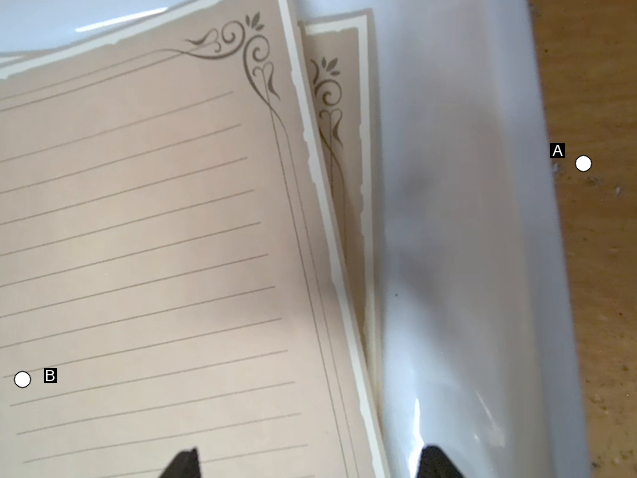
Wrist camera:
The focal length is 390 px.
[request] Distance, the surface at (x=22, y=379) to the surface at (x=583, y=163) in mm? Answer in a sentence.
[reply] The distance from the surface at (x=22, y=379) to the surface at (x=583, y=163) is 234 millimetres.
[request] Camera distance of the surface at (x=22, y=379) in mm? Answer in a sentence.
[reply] From where the picture was taken, the surface at (x=22, y=379) is about 158 millimetres away.
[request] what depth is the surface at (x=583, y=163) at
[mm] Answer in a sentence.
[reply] The scene depth at the surface at (x=583, y=163) is 146 millimetres.
